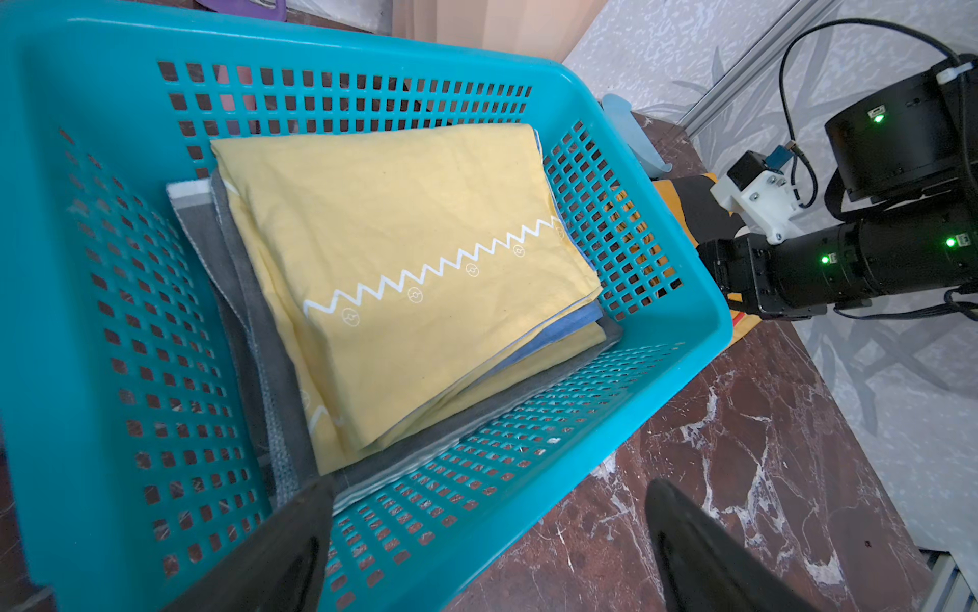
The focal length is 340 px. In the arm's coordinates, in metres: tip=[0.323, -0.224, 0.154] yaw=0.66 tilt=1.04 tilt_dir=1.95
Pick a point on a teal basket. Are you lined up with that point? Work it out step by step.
Teal basket: pixel (127, 81)
Spot straight below the gripper: (411, 503)
Gap right in the image ≈ -0.156 m
Gap up in the image ≈ 0.156 m
Image right, in the arm's axes = (cos(yaw), sin(yaw)) = (cos(0.66), sin(0.66)) = (0.790, 0.613)
Image up, in the arm's axes = (-sin(yaw), cos(yaw)) = (-0.613, 0.790)
Move = gap right * image right + gap up * image up = -0.156 * (0.790, 0.613) + 0.156 * (-0.613, 0.790) = (-0.219, 0.028) m
Goal = tip + move = (0.323, -0.224) + (-0.219, 0.028) = (0.104, -0.196) m
Distance to move = sqrt((-0.219)^2 + 0.028^2) = 0.221 m
Lined up (within 0.02 m)? 0.221 >= 0.02, so no
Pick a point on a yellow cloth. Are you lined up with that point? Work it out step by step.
Yellow cloth: pixel (412, 253)
Spot straight below the gripper: (411, 503)
Gap right in the image ≈ -0.011 m
Gap up in the image ≈ 0.139 m
Image right, in the arm's axes = (cos(yaw), sin(yaw)) = (cos(0.66), sin(0.66)) = (0.790, 0.613)
Image up, in the arm's axes = (-sin(yaw), cos(yaw)) = (-0.613, 0.790)
Move = gap right * image right + gap up * image up = -0.011 * (0.790, 0.613) + 0.139 * (-0.613, 0.790) = (-0.094, 0.103) m
Goal = tip + move = (0.323, -0.224) + (-0.094, 0.103) = (0.229, -0.121) m
Distance to move = sqrt((-0.094)^2 + 0.103^2) = 0.139 m
Lined up (within 0.02 m)? 0.139 >= 0.02, so no
